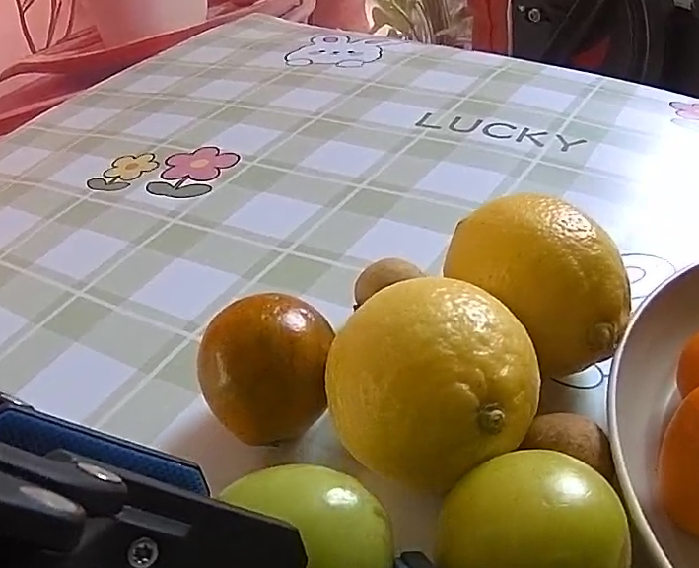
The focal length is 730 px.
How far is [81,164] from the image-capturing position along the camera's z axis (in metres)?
0.398

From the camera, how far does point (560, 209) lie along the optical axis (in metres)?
0.216

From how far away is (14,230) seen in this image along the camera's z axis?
34.5cm

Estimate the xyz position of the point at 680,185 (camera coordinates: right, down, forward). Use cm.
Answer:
(16.0, -5.1, 32.9)

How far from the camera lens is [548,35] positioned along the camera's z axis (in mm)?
1225

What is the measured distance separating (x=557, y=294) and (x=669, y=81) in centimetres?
107.5

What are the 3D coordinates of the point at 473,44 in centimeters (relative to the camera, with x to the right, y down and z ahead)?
(20.4, -39.1, 114.6)

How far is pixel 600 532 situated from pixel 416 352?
0.058 metres

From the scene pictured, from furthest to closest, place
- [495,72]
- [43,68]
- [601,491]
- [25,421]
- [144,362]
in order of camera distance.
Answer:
[43,68] > [495,72] > [144,362] > [601,491] > [25,421]

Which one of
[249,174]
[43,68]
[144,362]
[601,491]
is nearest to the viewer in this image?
[601,491]

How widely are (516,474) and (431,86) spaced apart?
0.337 meters

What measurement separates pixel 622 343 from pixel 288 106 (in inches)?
11.14

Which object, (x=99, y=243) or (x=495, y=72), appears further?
(x=495, y=72)

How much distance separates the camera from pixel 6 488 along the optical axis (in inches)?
2.83

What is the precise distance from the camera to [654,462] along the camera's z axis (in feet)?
0.615

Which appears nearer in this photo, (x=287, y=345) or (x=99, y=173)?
(x=287, y=345)

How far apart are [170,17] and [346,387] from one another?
0.600 m

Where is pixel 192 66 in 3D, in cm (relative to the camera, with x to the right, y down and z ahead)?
(-11.1, -16.2, 51.7)

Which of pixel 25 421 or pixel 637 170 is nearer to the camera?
pixel 25 421

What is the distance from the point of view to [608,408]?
7.15 inches

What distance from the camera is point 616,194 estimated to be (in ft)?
1.062

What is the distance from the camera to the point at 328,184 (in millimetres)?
349

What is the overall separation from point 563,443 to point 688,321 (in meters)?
0.082
